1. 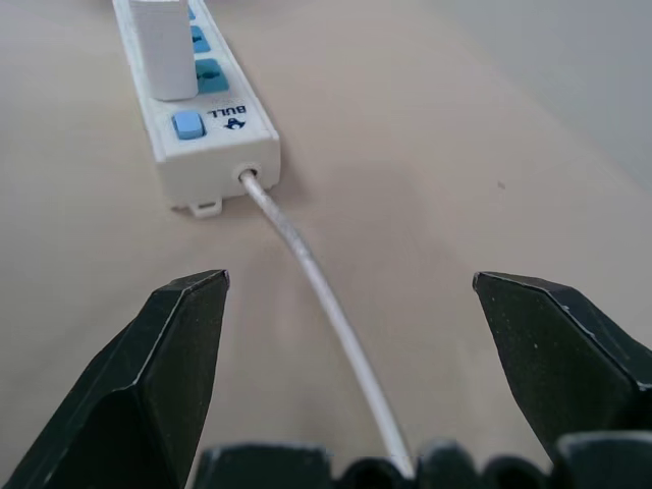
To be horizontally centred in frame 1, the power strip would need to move right.
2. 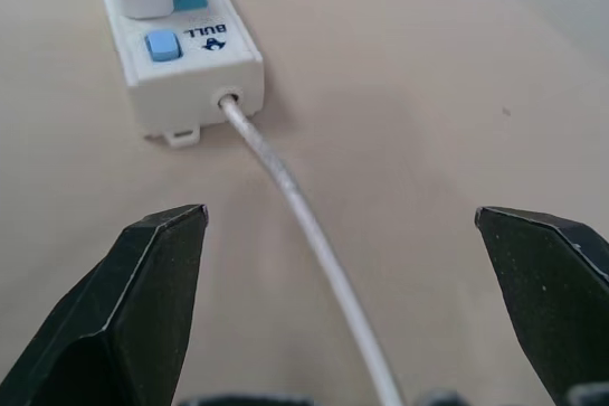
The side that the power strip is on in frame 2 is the left.
